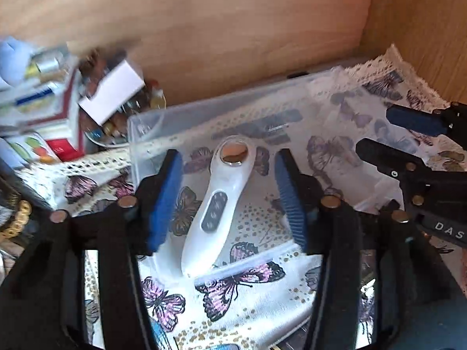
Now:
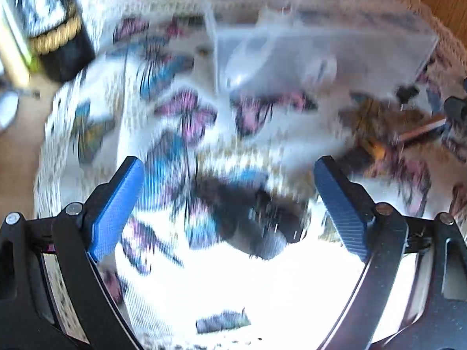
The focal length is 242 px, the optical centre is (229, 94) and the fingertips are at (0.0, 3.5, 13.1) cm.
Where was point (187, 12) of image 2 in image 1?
[130, 164]
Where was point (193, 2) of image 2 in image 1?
[131, 154]
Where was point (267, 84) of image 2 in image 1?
[230, 258]
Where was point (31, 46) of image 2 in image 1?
out of view
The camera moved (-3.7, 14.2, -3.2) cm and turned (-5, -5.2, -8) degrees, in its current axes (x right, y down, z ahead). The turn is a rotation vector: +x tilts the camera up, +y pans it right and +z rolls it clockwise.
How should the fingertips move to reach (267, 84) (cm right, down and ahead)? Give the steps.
Same point in image 1: (230, 258)
Lens distortion: too large to triangulate
Depth ≈ 20.7 cm
Right of the camera = (x - centre x) × depth / focal length = (267 - 229) × 20.7 / 242 = 3.3 cm
Down from the camera = (y - centre y) × depth / focal length = (84 - 94) × 20.7 / 242 = -0.9 cm
From the fingertips = (right, down, depth) - fingertips = (3.3, -0.9, 20.7) - (0.0, 3.5, 13.1) = (3.3, -4.4, 7.6) cm
Is that point where the fingertips would close? no
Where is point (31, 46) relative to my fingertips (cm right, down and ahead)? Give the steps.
Same point in image 1: out of view, so can't triangulate
Depth ≈ 18.3 cm
Right of the camera ≈ -20.3 cm
Down from the camera ≈ -4.9 cm
From the fingertips = (right, down, depth) - fingertips = (-20.3, -4.9, 18.3) - (0.0, 3.5, 13.1) = (-20.3, -8.4, 5.2) cm
Is that point where the fingertips would close? no
